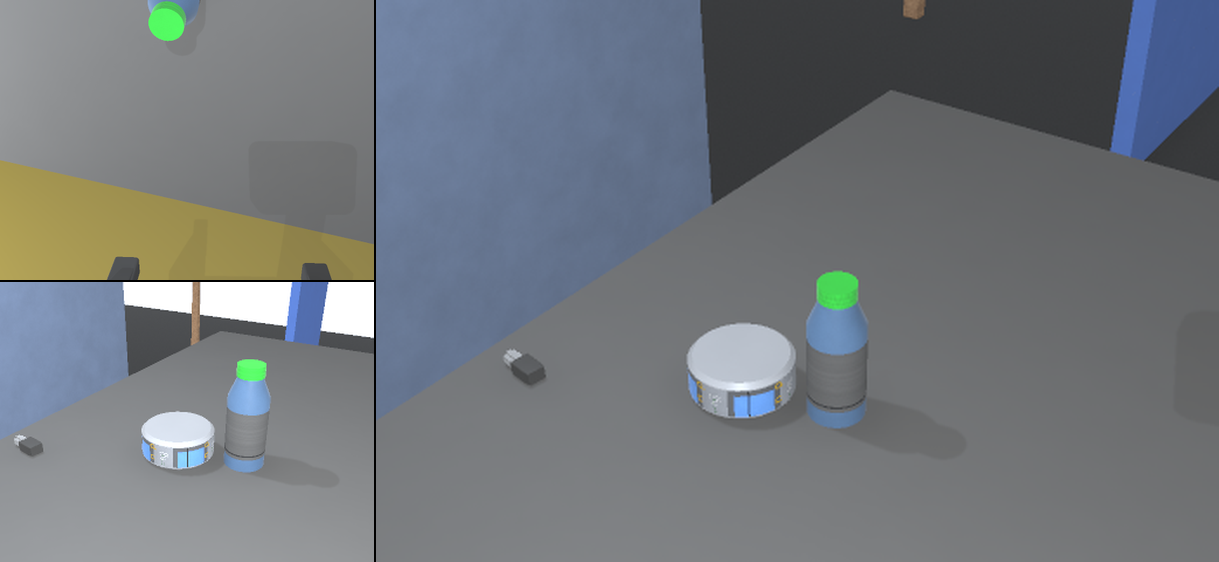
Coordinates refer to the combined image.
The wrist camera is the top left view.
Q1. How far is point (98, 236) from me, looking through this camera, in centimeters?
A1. 67.9 cm

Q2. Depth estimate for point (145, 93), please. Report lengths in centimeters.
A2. 55.0 cm

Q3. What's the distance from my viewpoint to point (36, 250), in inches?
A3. 25.3 in

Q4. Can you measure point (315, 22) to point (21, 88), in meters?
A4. 0.394 m

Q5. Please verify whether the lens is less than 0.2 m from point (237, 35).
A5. Nope

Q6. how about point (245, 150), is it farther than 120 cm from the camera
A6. Nope

